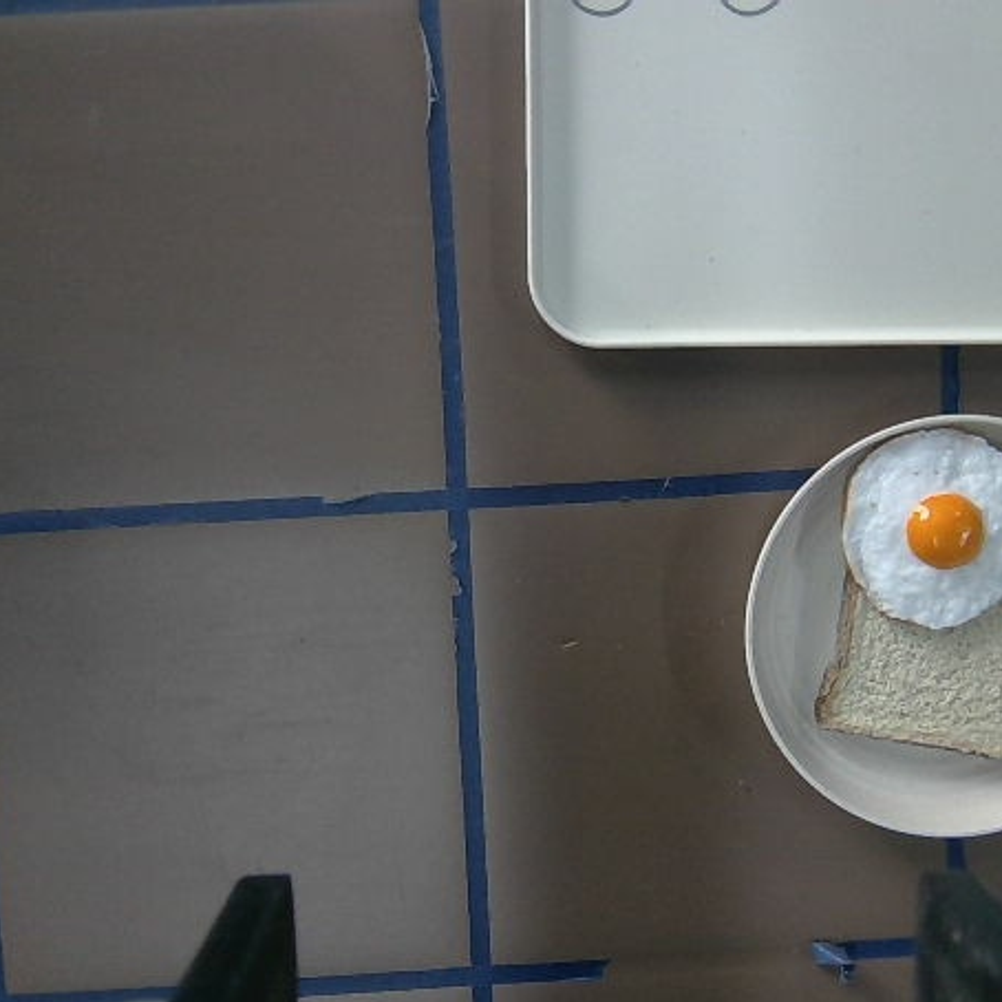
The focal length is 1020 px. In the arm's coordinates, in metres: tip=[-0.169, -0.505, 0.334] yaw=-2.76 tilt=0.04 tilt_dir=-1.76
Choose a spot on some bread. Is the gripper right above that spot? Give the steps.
Bread: pixel (969, 689)
Going straight down, the gripper lands at: (529, 600)
Error right in the image ≈ 0.209 m
Error up in the image ≈ -0.042 m
Image right, in the arm's axes = (cos(yaw), sin(yaw)) = (cos(-2.76), sin(-2.76)) = (-0.928, -0.372)
Image up, in the arm's axes = (-sin(yaw), cos(yaw)) = (0.372, -0.928)
Move = error right * image right + error up * image up = 0.209 * (-0.928, -0.372) + (-0.042) * (0.372, -0.928) = (-0.210, -0.039) m
New position = tip + move = (-0.169, -0.505) + (-0.210, -0.039) = (-0.379, -0.544) m
Length of the move = sqrt((-0.210)^2 + (-0.039)^2) = 0.214 m
Lined up (within 0.02 m)? 0.214 >= 0.02, so no
